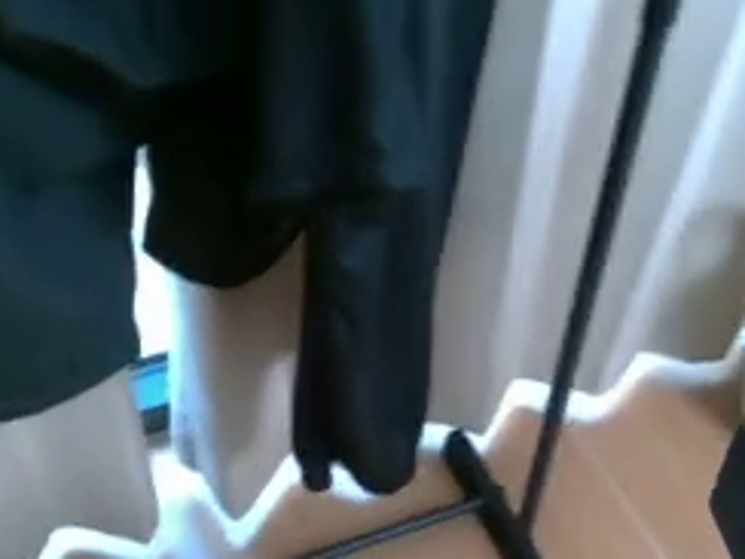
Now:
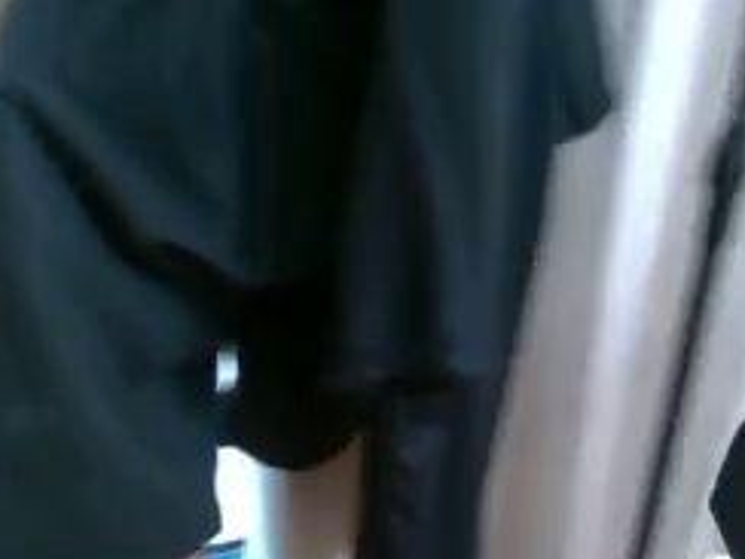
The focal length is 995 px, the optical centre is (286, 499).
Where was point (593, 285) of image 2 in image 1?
[529, 67]
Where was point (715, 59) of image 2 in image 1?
out of view
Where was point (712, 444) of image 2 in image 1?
[643, 238]
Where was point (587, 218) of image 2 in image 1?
out of view
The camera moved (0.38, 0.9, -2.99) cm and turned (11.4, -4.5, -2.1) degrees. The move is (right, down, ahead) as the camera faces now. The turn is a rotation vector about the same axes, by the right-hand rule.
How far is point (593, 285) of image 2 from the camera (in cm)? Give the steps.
Same point in image 1: (529, 67)
Lens distortion: small
Corrected for the turn = (529, 67) rotated by (-11.4, 4.5, 2.1) degrees = (607, 289)
Parallax in x = 607 - 593 = 14 px
Pixels from centre = 607 - 286 = 321 px
Depth = (focal length · move right - pixels from centre · move ahead) / parallax = (995 · 0.38 - 321 · (-2.99)) / 14 = (378.1 - (-959.79)) / 14 = 1337.89 / 14 = 95.6 cm
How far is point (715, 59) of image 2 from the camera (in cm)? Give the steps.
Same point in image 1: out of view, so can't triangulate
Depth ≈ 84.5 cm
